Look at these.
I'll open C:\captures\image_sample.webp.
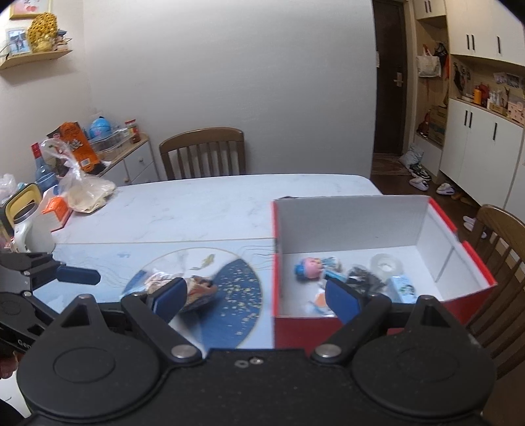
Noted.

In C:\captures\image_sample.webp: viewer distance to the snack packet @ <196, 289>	30.3 cm
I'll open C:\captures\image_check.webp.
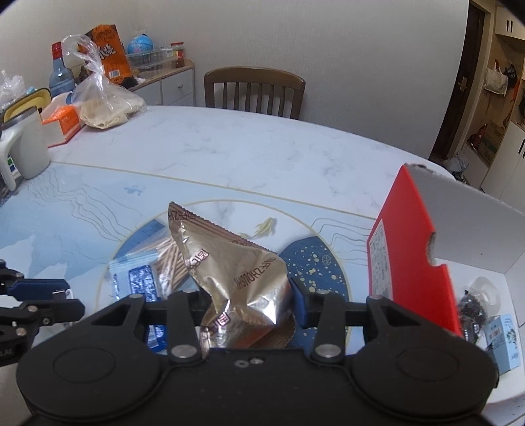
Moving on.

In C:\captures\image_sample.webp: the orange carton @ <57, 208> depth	53.6 cm
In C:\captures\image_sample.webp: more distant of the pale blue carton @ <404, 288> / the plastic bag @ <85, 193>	the plastic bag
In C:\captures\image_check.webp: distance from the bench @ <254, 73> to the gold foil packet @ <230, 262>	102.3 cm
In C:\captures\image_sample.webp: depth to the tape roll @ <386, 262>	34.9 cm
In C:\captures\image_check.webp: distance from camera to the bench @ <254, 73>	88.7 cm
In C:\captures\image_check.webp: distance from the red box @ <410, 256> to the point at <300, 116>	105.5 cm
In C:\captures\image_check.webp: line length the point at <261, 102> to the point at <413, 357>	113.3 cm
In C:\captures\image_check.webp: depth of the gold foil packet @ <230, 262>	11.3 cm
